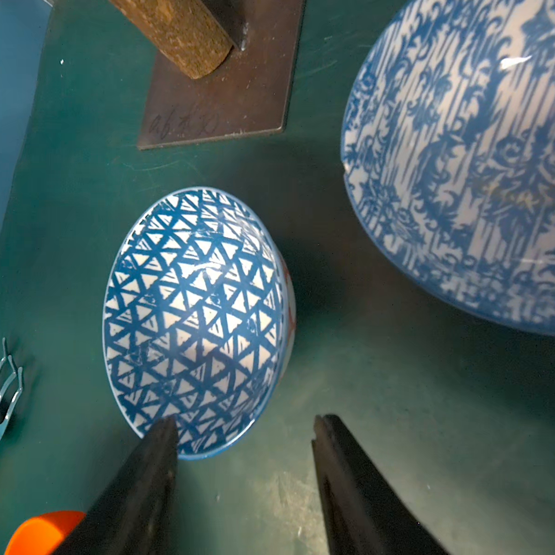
How much farther forward along the gripper's axis is the patterned bowl located at 200,313 than the fingertips? Measure in centimetres.
9.7

To get my fingers lined up with the patterned bowl located at 200,313, which way and how far do I move sideways? Measure in centimetres. Count right as positive.
-2.8

